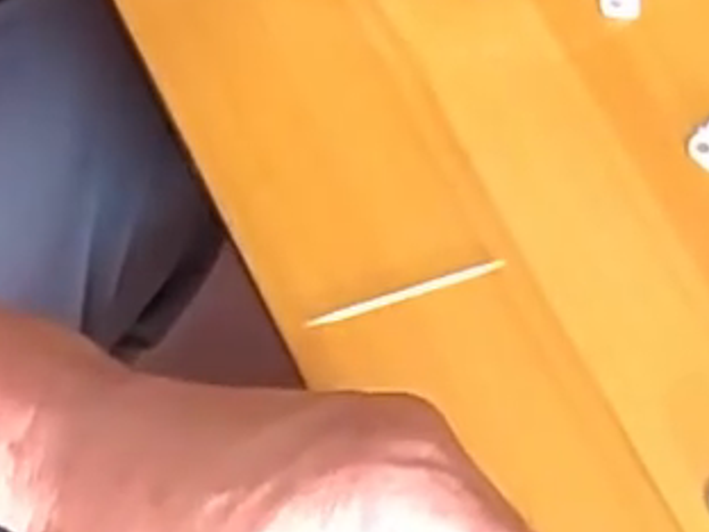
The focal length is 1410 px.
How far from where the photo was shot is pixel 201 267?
56.1 centimetres

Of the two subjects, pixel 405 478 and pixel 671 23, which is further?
pixel 671 23

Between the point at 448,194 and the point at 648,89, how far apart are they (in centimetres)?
7.4

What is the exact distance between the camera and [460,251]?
41.7 centimetres

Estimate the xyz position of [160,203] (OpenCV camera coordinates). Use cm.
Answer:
(-7.6, -2.4, 55.6)

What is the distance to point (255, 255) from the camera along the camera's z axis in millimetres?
421

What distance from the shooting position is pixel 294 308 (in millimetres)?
413

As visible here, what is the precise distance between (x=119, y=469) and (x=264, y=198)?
0.141 meters

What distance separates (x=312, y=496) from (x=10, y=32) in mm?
341

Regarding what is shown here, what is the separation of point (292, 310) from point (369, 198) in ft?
0.137

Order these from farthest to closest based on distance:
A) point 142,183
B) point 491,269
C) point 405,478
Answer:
point 142,183 → point 491,269 → point 405,478

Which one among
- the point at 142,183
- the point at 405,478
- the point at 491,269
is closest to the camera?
the point at 405,478

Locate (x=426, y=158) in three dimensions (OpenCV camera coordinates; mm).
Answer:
(22, -33, 431)

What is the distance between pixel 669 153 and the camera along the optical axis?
17.05 inches

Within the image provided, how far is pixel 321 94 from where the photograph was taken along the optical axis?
1.440 ft

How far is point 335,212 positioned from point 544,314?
7.0cm

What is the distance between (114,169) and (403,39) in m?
0.150

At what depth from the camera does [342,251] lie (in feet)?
1.372

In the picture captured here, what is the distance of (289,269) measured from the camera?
16.44 inches

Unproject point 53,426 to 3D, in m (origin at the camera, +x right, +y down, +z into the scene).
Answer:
(-0.066, 0.035, 0.310)

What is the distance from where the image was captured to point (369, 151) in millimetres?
431

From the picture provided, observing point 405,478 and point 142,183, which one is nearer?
point 405,478
